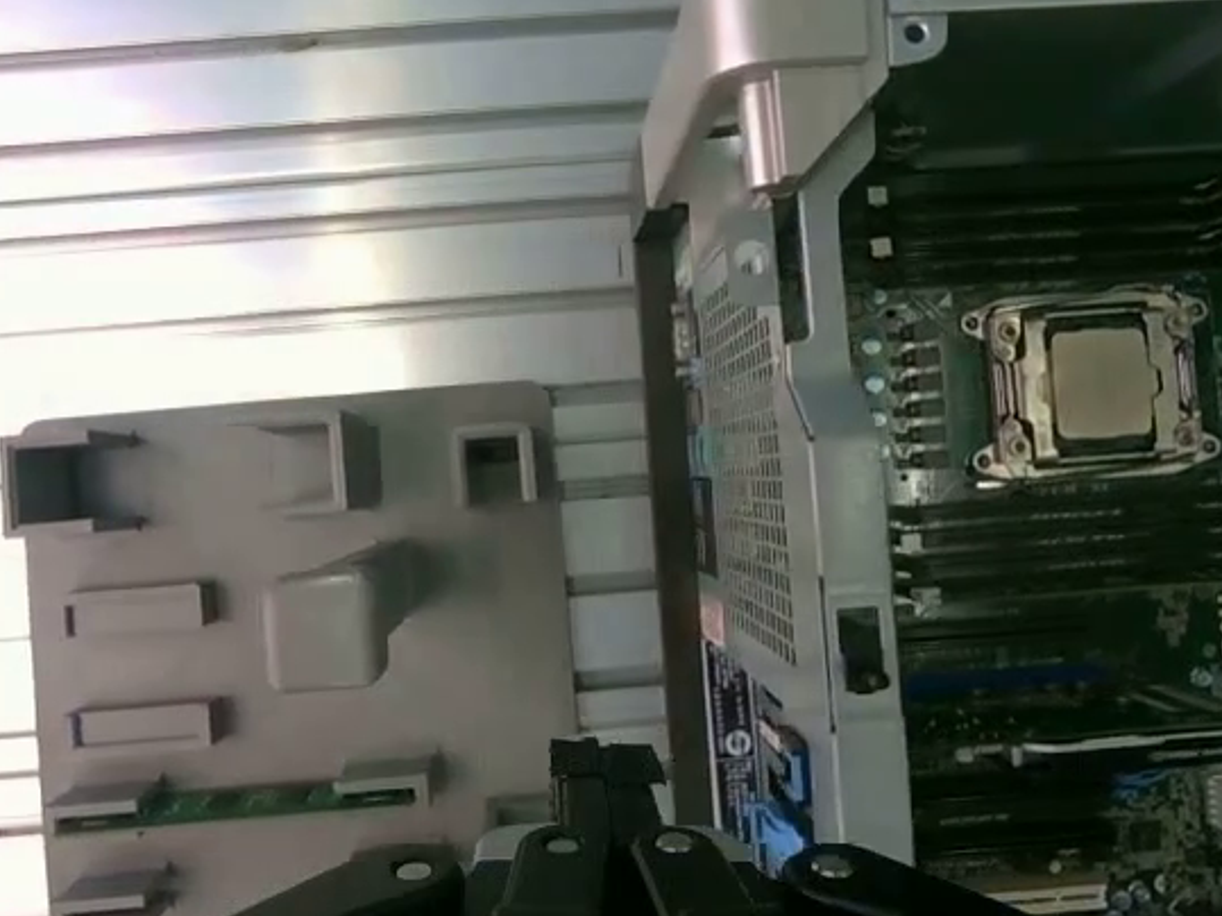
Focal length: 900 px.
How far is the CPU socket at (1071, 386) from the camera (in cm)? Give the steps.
True size ≈ 8.4 cm
Edge pixels: (992, 393), (1196, 377)
Apparent size = √((1196 − 992)² + (393 − 377)²) = 205 px
Distance = focal length × true size / apparent size = 900 × 8.4 / 205 = 36.9 cm
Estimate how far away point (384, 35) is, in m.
0.382
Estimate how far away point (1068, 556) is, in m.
0.358
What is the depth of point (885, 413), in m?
0.357
